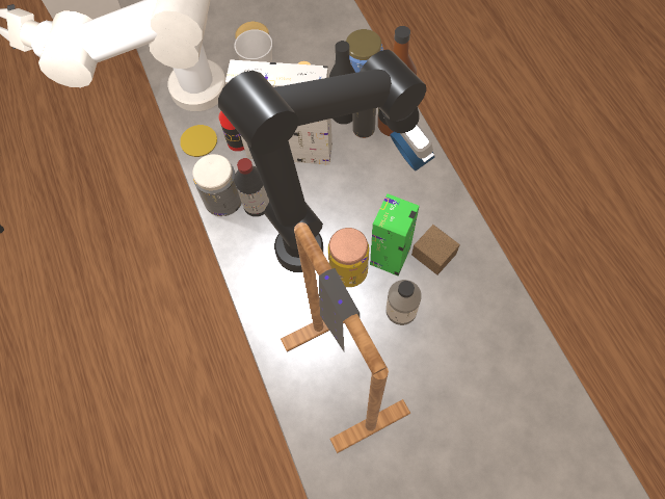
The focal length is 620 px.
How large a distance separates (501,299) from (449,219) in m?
0.209

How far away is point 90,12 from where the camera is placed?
7.945 feet

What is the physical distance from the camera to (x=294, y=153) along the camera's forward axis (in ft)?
4.622

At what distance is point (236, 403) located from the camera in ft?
6.240

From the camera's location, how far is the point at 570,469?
3.798ft

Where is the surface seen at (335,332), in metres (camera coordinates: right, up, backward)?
(0.004, -0.121, -0.910)

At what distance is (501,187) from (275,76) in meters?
1.205

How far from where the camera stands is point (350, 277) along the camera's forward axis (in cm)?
125.5

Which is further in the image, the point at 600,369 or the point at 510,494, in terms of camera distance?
the point at 600,369

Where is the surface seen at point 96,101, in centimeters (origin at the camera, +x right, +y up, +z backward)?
(-90.3, 56.6, -238.0)

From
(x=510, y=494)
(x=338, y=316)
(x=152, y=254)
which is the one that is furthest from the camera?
(x=152, y=254)

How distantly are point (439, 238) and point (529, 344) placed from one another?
0.280m

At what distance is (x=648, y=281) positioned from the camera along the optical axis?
6.631 feet

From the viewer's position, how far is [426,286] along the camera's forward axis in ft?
4.304

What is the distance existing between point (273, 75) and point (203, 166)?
0.244 meters

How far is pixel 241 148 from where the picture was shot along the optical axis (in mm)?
1453

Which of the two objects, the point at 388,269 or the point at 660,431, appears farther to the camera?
the point at 660,431
